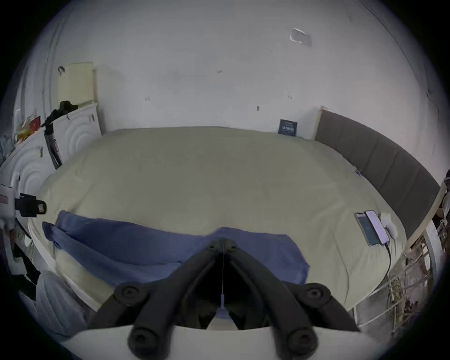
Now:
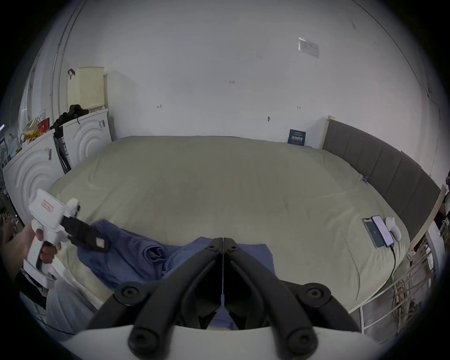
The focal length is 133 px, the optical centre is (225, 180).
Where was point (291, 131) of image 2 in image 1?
[282, 121]
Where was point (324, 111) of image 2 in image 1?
[316, 101]
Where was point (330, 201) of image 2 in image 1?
[319, 192]
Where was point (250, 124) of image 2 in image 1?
[239, 114]
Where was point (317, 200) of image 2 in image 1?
[303, 191]
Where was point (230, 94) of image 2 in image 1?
[218, 84]
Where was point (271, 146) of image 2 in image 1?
[260, 136]
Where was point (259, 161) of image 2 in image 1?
[243, 151]
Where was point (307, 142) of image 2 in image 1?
[299, 133]
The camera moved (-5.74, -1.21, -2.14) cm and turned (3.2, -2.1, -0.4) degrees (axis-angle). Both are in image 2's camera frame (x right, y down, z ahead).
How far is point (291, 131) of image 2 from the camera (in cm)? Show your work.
Same point in image 1: (282, 121)
Lens distortion: too large to triangulate
Depth ≈ 107.8 cm
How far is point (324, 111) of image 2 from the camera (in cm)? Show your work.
Same point in image 1: (316, 101)
Lens distortion: too large to triangulate
Depth ≈ 92.7 cm
